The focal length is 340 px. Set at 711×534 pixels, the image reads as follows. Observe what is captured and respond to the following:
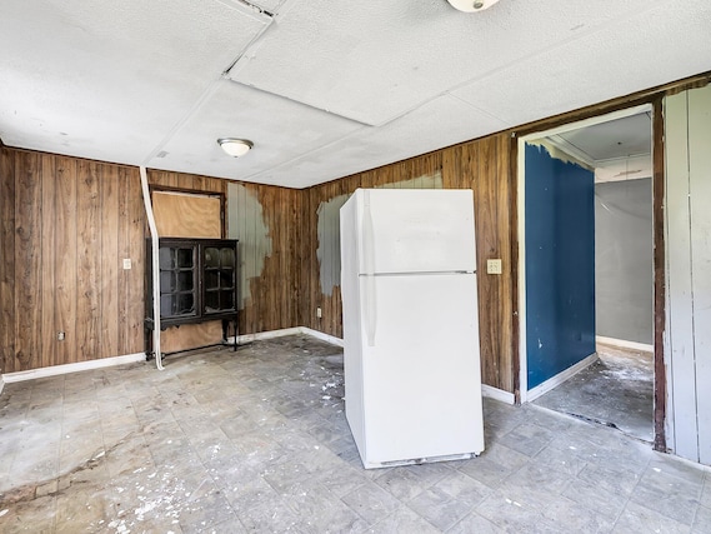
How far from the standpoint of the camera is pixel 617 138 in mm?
3331

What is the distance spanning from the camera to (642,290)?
4682mm

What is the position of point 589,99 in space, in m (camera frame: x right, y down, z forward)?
(1.55, -1.12, 2.37)

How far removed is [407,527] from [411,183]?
307 centimetres

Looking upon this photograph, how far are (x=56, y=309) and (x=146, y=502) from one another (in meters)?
2.85

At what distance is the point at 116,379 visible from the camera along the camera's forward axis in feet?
11.0

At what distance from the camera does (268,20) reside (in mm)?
1492

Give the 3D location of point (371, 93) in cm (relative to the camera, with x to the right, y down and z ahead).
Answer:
(10, -111, 221)

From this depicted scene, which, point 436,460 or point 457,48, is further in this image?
point 436,460

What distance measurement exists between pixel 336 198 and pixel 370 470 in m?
3.56

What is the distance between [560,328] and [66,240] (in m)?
5.16

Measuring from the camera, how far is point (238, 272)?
4715 mm

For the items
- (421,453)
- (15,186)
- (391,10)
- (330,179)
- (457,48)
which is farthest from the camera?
(330,179)

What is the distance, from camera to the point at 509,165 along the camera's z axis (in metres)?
2.95

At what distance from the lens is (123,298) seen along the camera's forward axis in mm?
3878

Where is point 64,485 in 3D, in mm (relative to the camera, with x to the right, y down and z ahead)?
(-1586, 1187, 1799)

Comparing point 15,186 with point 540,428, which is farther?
point 15,186

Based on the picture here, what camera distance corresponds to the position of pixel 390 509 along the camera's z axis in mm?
1690

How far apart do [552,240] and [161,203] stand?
4368 mm

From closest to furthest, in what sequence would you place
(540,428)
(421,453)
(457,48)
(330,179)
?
(457,48)
(421,453)
(540,428)
(330,179)

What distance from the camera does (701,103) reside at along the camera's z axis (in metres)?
2.08

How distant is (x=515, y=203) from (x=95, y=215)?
429 cm
